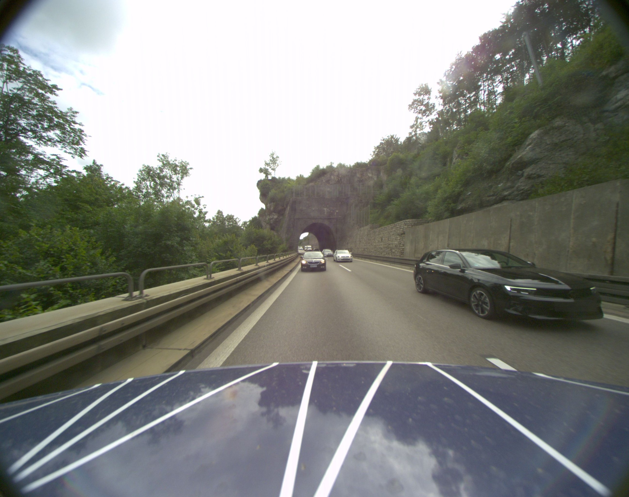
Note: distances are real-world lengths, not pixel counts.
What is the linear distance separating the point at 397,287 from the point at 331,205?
46118mm

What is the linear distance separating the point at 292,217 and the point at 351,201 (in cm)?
1483

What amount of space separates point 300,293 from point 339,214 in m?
46.1

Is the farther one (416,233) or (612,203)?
(416,233)

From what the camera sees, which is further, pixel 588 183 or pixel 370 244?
pixel 370 244

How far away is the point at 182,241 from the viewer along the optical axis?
49.0 feet

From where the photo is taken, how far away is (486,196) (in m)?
13.2

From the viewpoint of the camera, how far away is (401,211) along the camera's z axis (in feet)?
112

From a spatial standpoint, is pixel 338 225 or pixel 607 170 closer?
pixel 607 170

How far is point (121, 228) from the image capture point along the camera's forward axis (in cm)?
1305

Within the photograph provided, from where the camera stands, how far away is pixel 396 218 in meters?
33.7

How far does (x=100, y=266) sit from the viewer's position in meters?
10.3

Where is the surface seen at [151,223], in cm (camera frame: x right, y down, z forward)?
(-992, -165, 1335)

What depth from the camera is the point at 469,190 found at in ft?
47.5

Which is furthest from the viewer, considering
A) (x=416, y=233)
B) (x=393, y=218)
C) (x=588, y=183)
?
(x=393, y=218)

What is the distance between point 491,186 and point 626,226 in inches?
341

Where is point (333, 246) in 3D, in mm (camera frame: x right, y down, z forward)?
(4733, -1066, 57695)

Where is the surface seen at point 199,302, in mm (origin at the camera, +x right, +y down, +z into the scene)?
(-2292, 1012, 4342)

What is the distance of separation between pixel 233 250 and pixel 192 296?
18479mm

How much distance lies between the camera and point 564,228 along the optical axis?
21.8 ft

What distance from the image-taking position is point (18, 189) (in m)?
14.5

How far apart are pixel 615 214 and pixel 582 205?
0.79 metres

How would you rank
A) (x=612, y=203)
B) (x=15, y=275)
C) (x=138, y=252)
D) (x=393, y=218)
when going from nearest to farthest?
(x=612, y=203)
(x=15, y=275)
(x=138, y=252)
(x=393, y=218)
